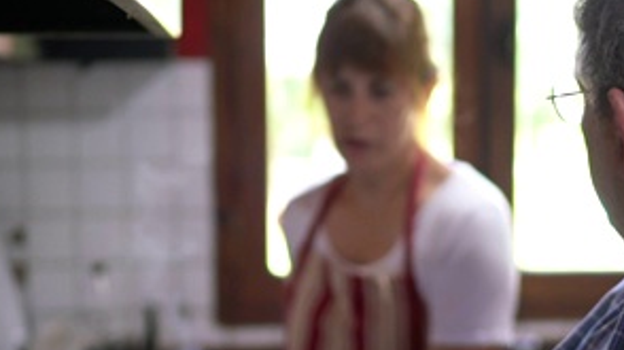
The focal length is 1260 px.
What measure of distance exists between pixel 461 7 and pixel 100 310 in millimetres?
1096

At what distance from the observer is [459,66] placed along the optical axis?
2963mm

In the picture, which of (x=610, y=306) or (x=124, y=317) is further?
(x=124, y=317)

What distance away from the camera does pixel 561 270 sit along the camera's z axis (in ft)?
9.83

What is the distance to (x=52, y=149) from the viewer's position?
2.94m

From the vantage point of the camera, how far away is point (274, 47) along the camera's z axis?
118 inches

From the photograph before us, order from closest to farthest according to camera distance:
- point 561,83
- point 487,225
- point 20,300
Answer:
point 561,83 < point 487,225 < point 20,300

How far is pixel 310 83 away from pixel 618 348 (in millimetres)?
953

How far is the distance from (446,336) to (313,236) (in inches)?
13.8

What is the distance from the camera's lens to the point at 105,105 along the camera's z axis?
9.64ft

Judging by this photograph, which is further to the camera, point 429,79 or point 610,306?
point 429,79

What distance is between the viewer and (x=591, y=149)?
1.08m

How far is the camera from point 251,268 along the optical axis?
9.72 ft

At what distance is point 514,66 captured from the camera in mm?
2962

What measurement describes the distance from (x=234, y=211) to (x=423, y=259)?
121cm

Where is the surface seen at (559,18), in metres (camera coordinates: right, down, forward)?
(0.58, -0.37, 2.95)

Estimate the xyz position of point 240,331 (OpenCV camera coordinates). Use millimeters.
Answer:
(-166, 367, 2947)

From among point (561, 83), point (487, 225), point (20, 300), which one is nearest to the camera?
point (561, 83)

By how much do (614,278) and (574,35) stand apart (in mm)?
1962

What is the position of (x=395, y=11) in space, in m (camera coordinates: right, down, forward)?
(0.12, -0.24, 1.84)

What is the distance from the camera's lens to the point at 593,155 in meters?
1.08

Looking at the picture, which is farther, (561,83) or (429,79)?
(429,79)

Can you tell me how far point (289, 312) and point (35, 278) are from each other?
1.10 m
